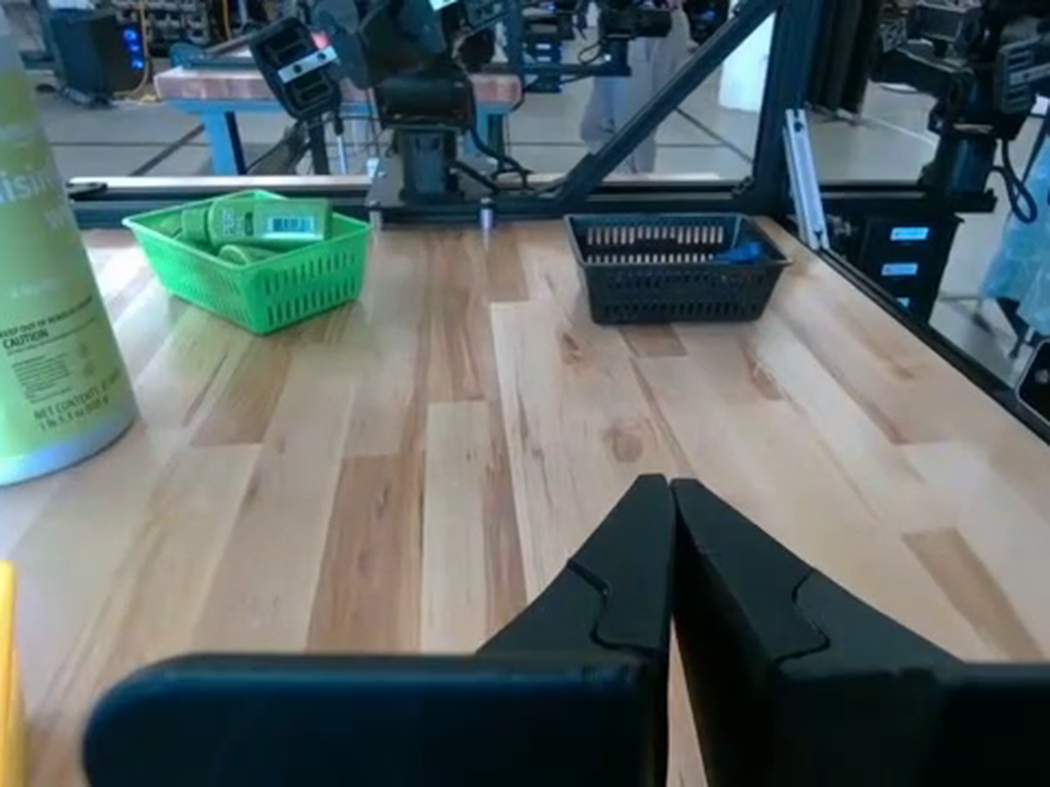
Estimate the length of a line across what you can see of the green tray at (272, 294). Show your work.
Physical size ≈ 15.8 cm
Edge pixels: (148, 263), (364, 279)
Apparent size = √((364 − 148)² + (279 − 263)²) = 217 px
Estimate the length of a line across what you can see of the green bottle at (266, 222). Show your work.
Physical size ≈ 10.4 cm
Edge pixels: (182, 222), (329, 222)
Apparent size = 329 − 182 = 147 px
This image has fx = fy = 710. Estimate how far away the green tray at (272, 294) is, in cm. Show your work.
Distance = focal length × physical size ÷ apparent size = 710 × 15.8 ÷ 217 = 51.7 cm
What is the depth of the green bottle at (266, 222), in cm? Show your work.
Distance = focal length × physical size ÷ apparent size = 710 × 10.4 ÷ 147 = 50.2 cm
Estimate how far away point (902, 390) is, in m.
0.467
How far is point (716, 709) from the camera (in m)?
0.078
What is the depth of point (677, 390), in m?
0.456
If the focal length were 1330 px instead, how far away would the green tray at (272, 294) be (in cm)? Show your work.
Distance = focal length × physical size ÷ apparent size = 1330 × 15.8 ÷ 217 = 96.8 cm
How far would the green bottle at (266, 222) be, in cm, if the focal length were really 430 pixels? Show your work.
Distance = focal length × physical size ÷ apparent size = 430 × 10.4 ÷ 147 = 30.4 cm
